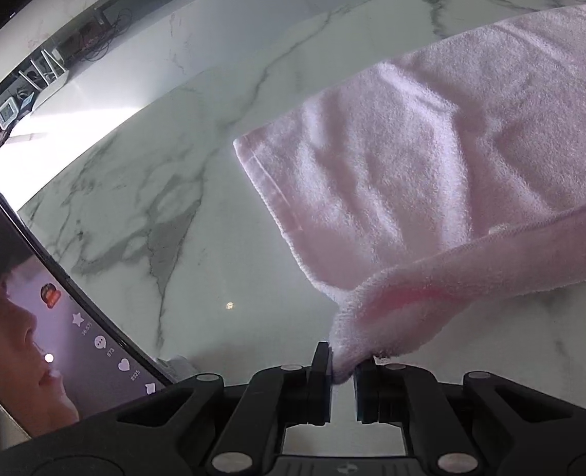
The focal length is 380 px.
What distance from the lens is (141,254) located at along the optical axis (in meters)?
0.307

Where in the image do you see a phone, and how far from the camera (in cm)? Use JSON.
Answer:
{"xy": [30, 308], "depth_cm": 13.2}

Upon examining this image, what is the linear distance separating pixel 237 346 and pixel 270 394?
14.5 centimetres

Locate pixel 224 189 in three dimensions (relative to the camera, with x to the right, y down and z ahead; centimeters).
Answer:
(-5.7, -4.0, 31.6)

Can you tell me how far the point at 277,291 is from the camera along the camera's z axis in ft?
0.788

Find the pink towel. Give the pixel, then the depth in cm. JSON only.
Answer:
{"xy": [517, 138], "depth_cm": 23.5}

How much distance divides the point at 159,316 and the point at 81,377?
12.6cm

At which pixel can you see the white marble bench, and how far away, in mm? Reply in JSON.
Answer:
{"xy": [158, 185], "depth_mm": 356}

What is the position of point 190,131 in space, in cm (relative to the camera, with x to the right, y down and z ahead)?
(-11.1, -11.3, 39.2)

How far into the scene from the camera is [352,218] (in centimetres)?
24.8

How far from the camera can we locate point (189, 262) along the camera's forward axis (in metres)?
0.282

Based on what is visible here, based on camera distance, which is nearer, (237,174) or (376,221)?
(376,221)

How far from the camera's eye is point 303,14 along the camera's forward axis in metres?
1.354

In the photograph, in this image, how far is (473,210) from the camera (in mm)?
215

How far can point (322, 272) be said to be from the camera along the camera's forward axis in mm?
232

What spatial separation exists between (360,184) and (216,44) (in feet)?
4.354

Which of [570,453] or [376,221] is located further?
[376,221]

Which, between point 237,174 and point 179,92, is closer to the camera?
point 237,174

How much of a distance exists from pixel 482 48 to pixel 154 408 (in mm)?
388

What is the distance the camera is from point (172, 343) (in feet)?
0.806
